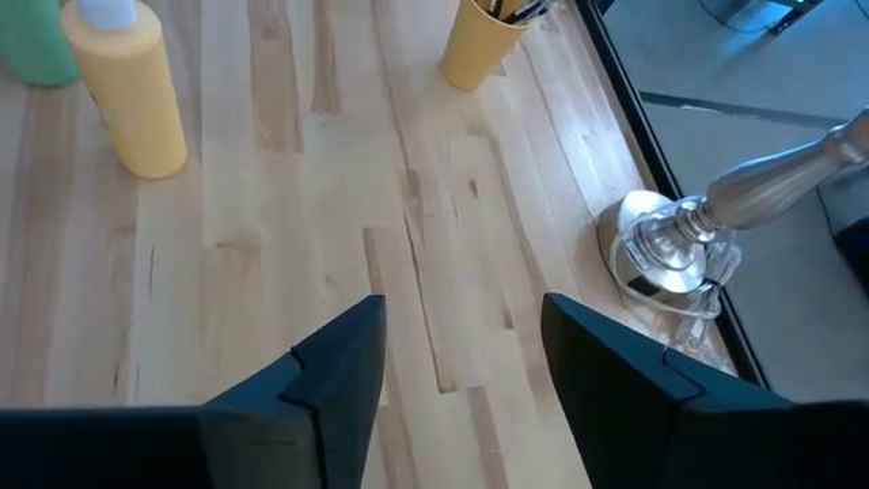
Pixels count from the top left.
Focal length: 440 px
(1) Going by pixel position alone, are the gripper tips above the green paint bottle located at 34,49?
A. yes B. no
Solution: B. no
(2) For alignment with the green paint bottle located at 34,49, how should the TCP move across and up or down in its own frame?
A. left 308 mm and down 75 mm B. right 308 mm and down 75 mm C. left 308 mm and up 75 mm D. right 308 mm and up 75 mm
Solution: C. left 308 mm and up 75 mm
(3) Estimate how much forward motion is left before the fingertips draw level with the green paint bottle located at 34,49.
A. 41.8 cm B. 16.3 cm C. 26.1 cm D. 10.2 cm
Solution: C. 26.1 cm
